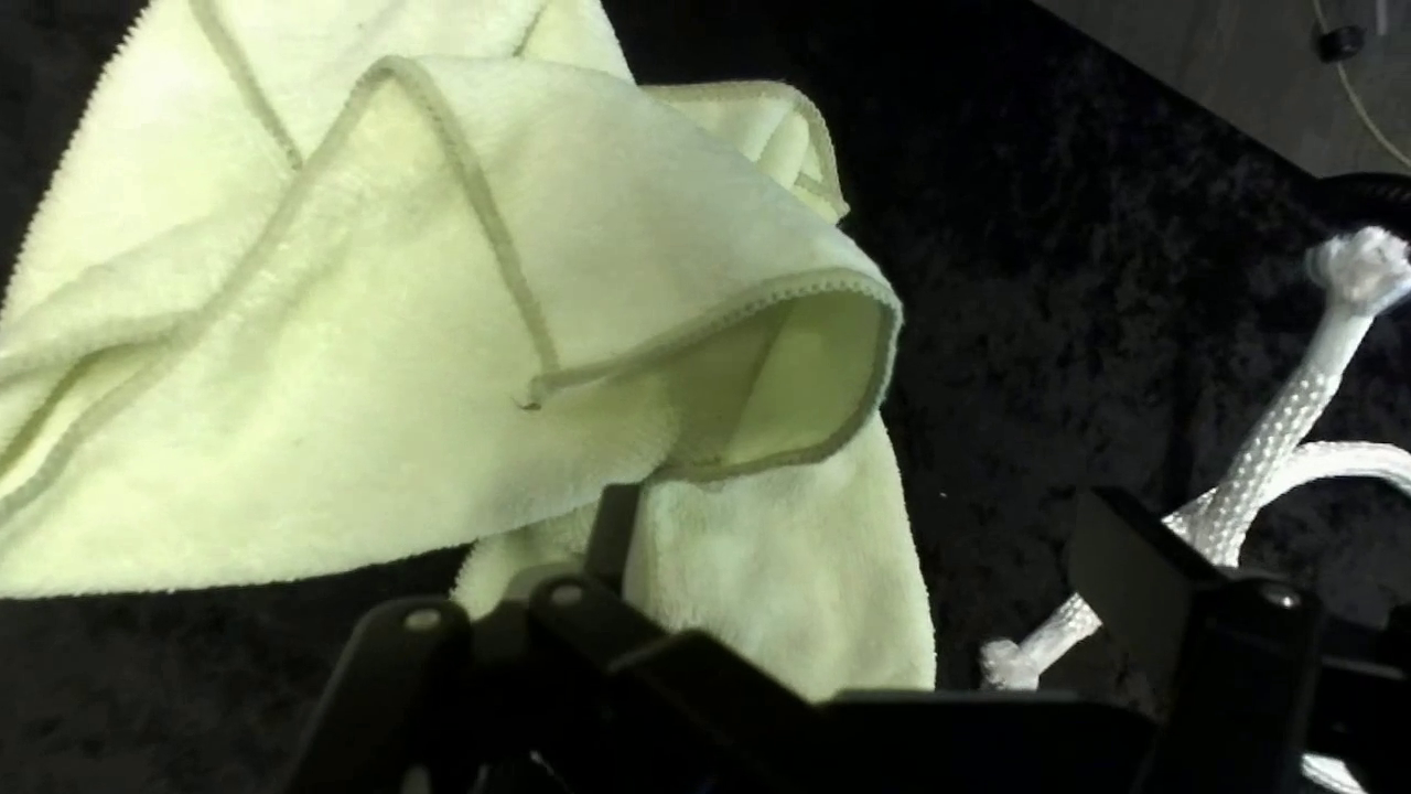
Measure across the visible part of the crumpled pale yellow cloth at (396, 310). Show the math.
Actual size ≈ 20.1 cm
Edges: (17, 262), (892, 374)
Size in the image = √((892 - 17)² + (374 - 262)²) = 882 px
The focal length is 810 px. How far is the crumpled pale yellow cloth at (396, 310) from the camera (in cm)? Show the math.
Depth = focal length × actual size / size in the image = 810 × 20.1 / 882 = 18.5 cm
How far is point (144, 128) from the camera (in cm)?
19.5
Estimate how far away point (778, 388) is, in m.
0.210
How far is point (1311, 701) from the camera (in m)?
0.087
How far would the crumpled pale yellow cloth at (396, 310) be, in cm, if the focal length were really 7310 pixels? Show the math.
Depth = focal length × actual size / size in the image = 7310 × 20.1 / 882 = 166.6 cm
